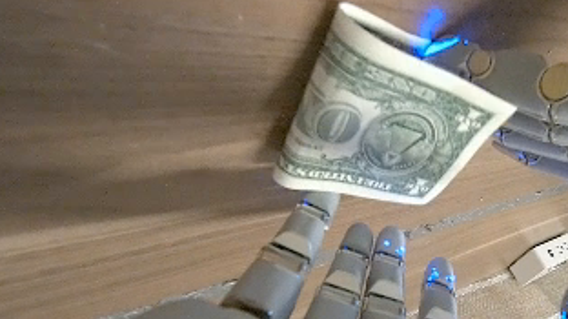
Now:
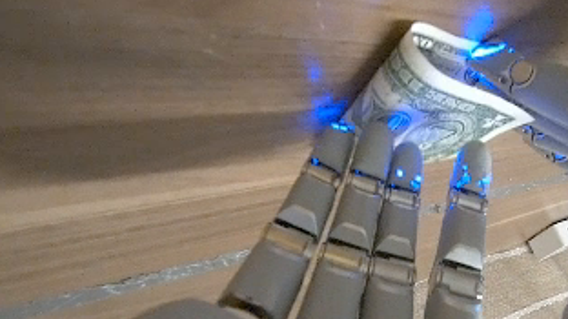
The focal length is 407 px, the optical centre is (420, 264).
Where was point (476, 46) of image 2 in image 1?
[426, 43]
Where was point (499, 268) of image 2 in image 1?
[482, 297]
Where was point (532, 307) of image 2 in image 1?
out of view
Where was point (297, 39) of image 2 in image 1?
[212, 33]
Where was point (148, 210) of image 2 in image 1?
[59, 249]
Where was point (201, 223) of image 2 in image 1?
[131, 262]
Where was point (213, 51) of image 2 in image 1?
[106, 46]
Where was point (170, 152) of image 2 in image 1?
[73, 175]
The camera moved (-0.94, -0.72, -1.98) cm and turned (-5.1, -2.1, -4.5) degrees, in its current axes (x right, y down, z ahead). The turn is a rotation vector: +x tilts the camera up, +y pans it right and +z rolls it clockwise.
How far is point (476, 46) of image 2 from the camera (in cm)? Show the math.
Same point in image 1: (426, 43)
Lens distortion: small, but non-square pixels can throw off triangulation
Depth: about 16.7 cm
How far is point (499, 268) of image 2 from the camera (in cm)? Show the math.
Same point in image 1: (482, 297)
Lens distortion: small
With the camera's turn undone = (482, 297) rotated by (5.1, 2.1, 4.5) degrees = (496, 266)
Disparity in x = 496 - 499 = -3 px, too small to triangulate
Depth: about 75.2 cm
